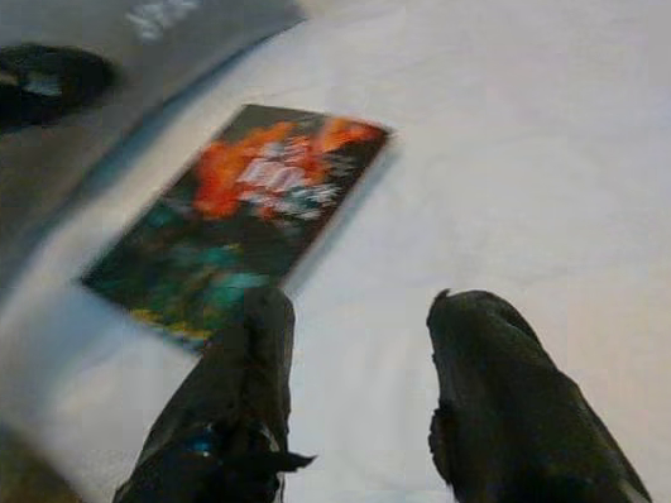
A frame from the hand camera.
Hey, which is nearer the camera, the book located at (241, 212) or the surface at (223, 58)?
book located at (241, 212)
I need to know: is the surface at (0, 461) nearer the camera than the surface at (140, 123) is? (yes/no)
No
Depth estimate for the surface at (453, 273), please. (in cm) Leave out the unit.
30.4
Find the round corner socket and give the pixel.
No round corner socket in this image
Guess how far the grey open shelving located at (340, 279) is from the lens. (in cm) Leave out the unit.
Not in view
